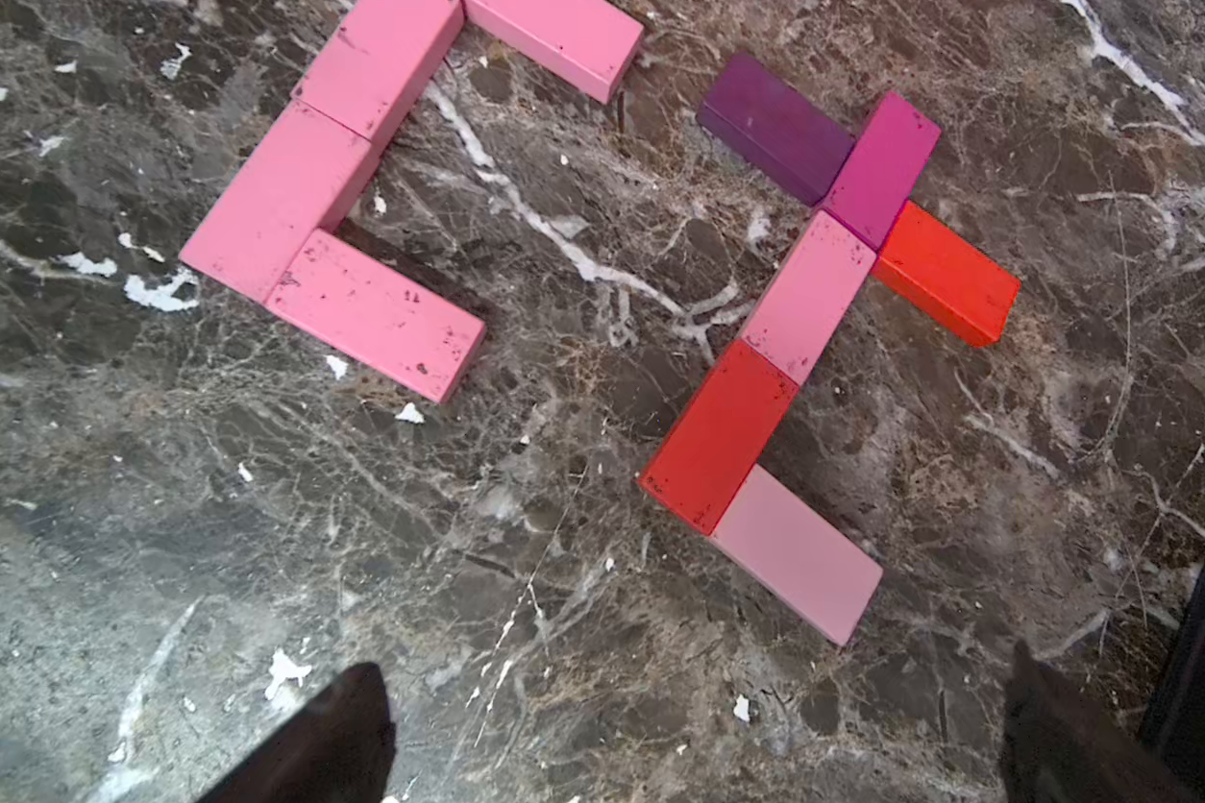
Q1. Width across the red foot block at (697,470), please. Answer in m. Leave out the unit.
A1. 0.031

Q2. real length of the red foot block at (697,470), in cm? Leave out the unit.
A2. 6.0

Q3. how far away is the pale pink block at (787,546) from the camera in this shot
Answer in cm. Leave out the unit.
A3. 22.9

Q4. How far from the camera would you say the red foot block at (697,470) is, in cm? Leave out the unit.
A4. 22.7

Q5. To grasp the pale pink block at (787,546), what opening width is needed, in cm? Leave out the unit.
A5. 2.9

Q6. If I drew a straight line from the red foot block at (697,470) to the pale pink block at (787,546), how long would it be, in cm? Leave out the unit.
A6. 4.1

